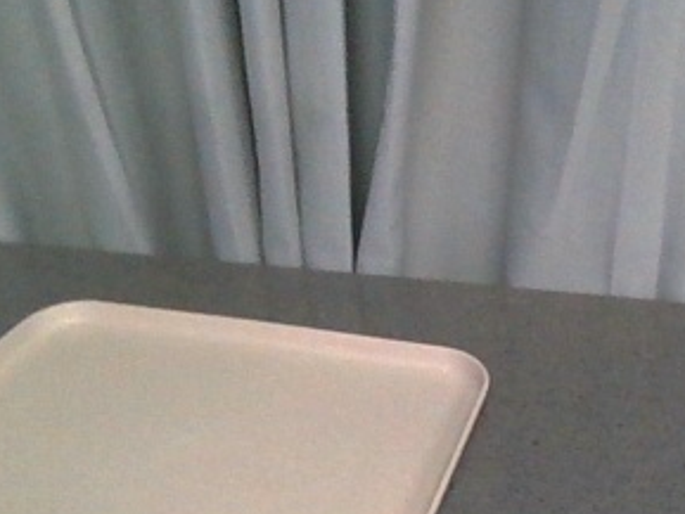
Determine the additional camera distance of point column 77, row 238 over point column 470, row 166. (Unit: cm)
13.8 cm.
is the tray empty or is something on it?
Empty, in the part that's visible
Which is more close to camera, the plate at column 174, row 458 or point column 643, row 211?
The plate at column 174, row 458.
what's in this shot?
A pale cream or pinkish tray with rounded corners, cut off by the frame, sits on a dark grey surface in front of pleated grey-blue curtains.
